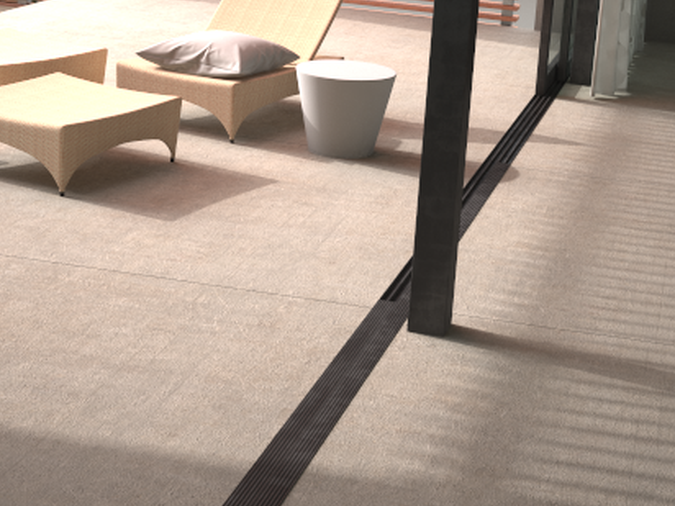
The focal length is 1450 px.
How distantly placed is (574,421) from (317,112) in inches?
115

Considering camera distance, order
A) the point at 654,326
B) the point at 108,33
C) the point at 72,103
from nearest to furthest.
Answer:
the point at 654,326 → the point at 72,103 → the point at 108,33

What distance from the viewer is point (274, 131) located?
7254mm

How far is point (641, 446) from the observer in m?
4.05

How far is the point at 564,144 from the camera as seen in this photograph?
286 inches

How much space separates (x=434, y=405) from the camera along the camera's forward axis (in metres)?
4.24

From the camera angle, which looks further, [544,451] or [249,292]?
[249,292]

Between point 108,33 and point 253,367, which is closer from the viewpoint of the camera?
point 253,367

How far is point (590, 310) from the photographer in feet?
16.5

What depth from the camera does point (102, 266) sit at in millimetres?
5270

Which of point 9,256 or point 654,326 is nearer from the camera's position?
point 654,326

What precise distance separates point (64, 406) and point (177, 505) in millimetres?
635

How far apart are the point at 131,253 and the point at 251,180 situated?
109cm

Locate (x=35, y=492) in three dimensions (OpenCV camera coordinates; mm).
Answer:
(-709, 552, 3731)

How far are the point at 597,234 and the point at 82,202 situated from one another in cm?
206

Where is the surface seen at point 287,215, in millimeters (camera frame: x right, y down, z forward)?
(-198, -154, 5952)

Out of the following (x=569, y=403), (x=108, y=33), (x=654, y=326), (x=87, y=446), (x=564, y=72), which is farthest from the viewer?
(x=108, y=33)

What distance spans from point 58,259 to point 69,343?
0.77 meters

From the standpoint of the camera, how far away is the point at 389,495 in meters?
3.73

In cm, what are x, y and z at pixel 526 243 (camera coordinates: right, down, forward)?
(74, -3, 571)

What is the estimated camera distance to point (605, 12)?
8.30 metres

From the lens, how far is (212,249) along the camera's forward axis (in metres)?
5.50

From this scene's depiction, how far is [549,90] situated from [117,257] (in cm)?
389
